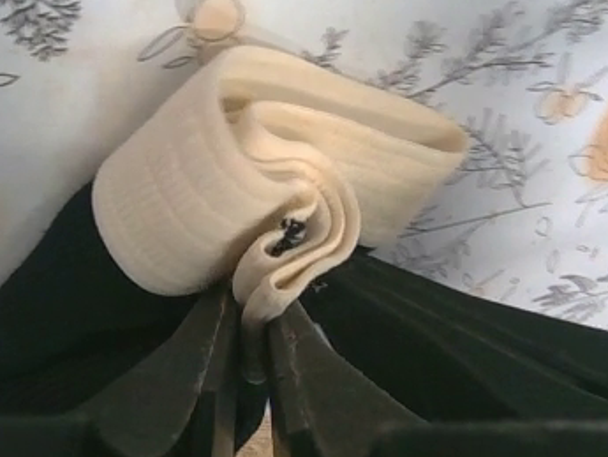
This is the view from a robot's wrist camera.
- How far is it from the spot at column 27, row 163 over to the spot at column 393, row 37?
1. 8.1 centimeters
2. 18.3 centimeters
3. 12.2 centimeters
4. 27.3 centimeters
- 1. 8.1 centimeters
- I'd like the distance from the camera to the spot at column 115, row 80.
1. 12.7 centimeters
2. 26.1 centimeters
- 1. 12.7 centimeters
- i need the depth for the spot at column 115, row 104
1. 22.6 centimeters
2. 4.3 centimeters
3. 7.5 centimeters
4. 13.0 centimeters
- 4. 13.0 centimeters
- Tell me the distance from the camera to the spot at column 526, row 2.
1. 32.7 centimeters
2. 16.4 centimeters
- 2. 16.4 centimeters
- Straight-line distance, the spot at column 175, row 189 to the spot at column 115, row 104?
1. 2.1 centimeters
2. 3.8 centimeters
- 1. 2.1 centimeters
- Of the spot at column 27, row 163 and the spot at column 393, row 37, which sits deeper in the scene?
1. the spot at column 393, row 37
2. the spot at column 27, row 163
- 1. the spot at column 393, row 37
